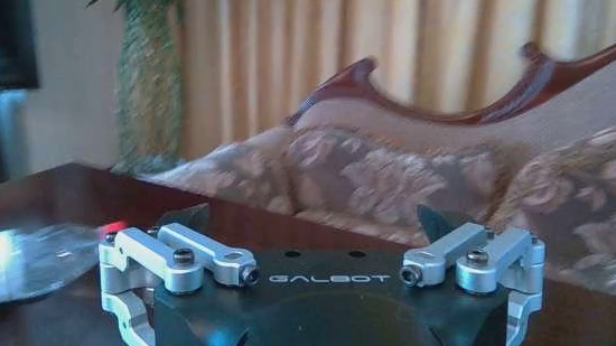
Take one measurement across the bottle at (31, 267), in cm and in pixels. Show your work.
Actual span: about 5.3 cm
Endpoints: (27, 232), (35, 295)
Span in the image = sqrt((35 - 27)^2 + (295 - 232)^2) = 64 px
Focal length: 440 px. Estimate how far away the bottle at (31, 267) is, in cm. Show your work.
Depth = focal length * actual span / span in the image = 440 * 5.3 / 64 = 36.4 cm
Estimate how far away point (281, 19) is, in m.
2.419
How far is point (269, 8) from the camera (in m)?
2.439
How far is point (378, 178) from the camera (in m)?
1.416
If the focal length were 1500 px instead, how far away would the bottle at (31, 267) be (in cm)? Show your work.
Depth = focal length * actual span / span in the image = 1500 * 5.3 / 64 = 124.2 cm
